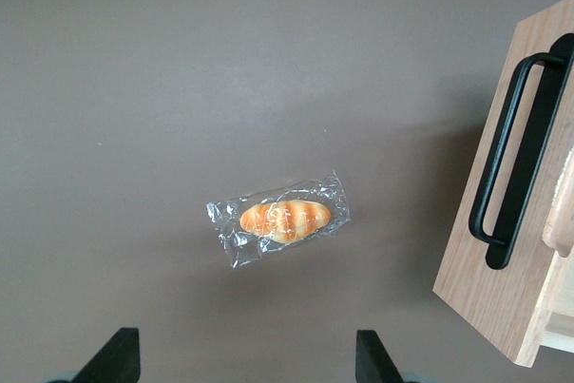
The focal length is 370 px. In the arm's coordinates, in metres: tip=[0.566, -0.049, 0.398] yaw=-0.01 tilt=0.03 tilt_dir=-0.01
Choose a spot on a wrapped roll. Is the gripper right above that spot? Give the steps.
Wrapped roll: at (284, 219)
Going straight down, the gripper lands at: (255, 191)
Error right in the picture ≈ 0.041 m
Error up in the picture ≈ -0.037 m
Picture right, in the arm's axes = (cos(yaw), sin(yaw)) = (cos(-0.01), sin(-0.01)) = (1.000, -0.010)
Picture up, in the arm's axes = (-sin(yaw), cos(yaw)) = (0.010, 1.000)
Move = error right × picture right + error up × picture up = 0.041 × (1.000, -0.010) + (-0.037) × (0.010, 1.000) = (0.041, -0.037) m
New position = tip + move = (0.566, -0.049) + (0.041, -0.037) = (0.607, -0.086) m
Distance to move = √(0.041² + (-0.037)²) = 0.055 m
Lined up (within 0.02 m)? 0.055 ≥ 0.02, so no
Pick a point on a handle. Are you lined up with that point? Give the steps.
Handle: at (517, 156)
Going straight down, the gripper lands at: (255, 191)
Error right in the picture ≈ 0.234 m
Error up in the picture ≈ 0.059 m
Picture right, in the arm's axes = (cos(yaw), sin(yaw)) = (cos(-0.01), sin(-0.01)) = (1.000, -0.010)
Picture up, in the arm's axes = (-sin(yaw), cos(yaw)) = (0.010, 1.000)
Move = error right × picture right + error up × picture up = 0.234 × (1.000, -0.010) + 0.059 × (0.010, 1.000) = (0.235, 0.057) m
New position = tip + move = (0.566, -0.049) + (0.235, 0.057) = (0.801, 0.008) m
Distance to move = √(0.235² + 0.057²) = 0.242 m
Lined up (within 0.02 m)? 0.242 ≥ 0.02, so no
